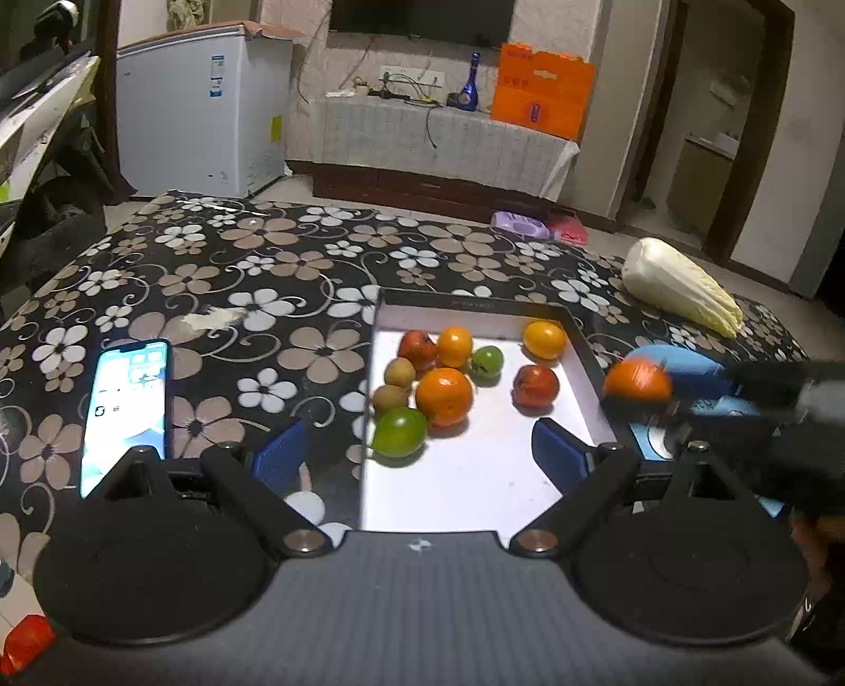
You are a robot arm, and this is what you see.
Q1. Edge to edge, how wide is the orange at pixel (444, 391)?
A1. Approx. 37 mm

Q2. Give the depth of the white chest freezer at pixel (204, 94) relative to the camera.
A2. Approx. 1328 mm

